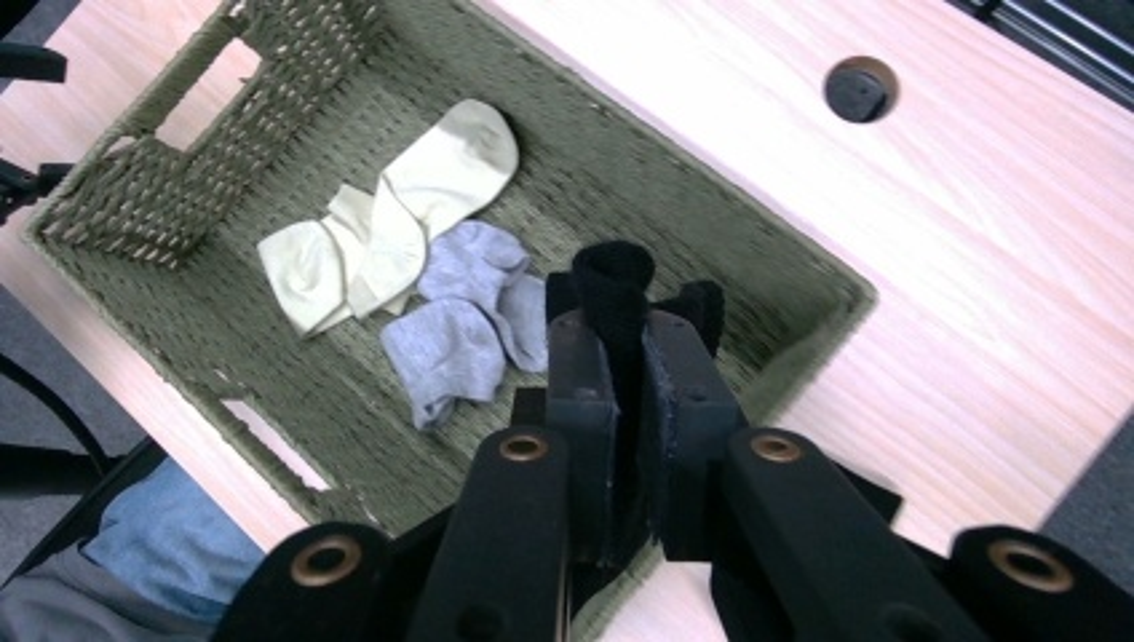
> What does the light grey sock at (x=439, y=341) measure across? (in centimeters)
6.8 centimeters
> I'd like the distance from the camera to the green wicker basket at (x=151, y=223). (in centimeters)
38.5 centimeters
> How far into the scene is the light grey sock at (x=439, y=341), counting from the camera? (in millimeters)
379 millimeters
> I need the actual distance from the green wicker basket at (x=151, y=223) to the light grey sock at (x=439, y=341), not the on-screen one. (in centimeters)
21.0 centimeters
